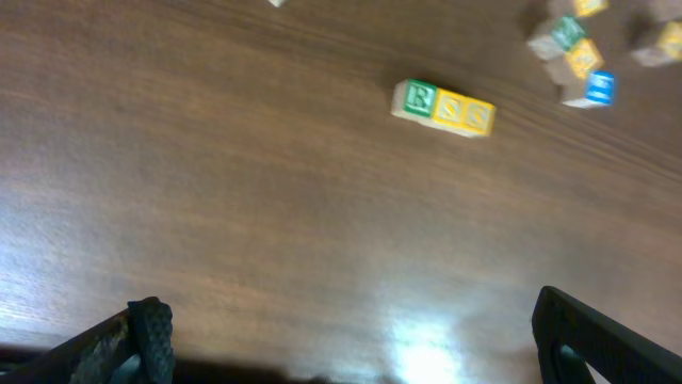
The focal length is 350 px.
How far apart are the blue-faced cube at pixel (590, 94) and the yellow-faced cube at pixel (583, 58) in real space, point to point? -> 3.8 centimetres
Can you tell whether the blue-faced cube at pixel (590, 94) is broader than 2 centimetres? Answer yes or no. -> yes
In this picture, how far from the camera is the yellow-faced cube at pixel (583, 58)? -> 35.1 centimetres
